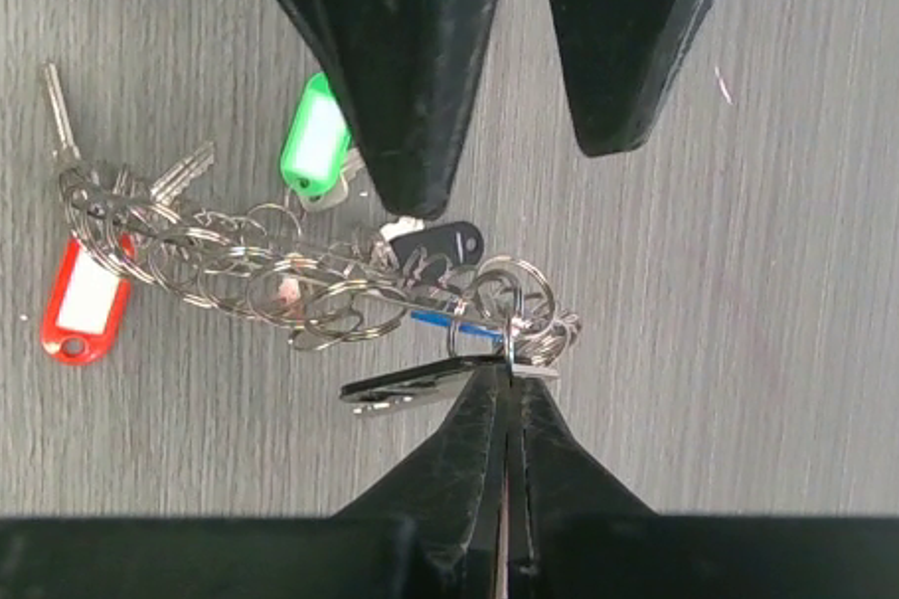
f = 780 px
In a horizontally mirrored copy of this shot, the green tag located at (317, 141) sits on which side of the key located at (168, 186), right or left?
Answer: left
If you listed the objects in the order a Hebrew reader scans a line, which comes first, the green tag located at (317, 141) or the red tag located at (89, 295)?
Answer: the green tag
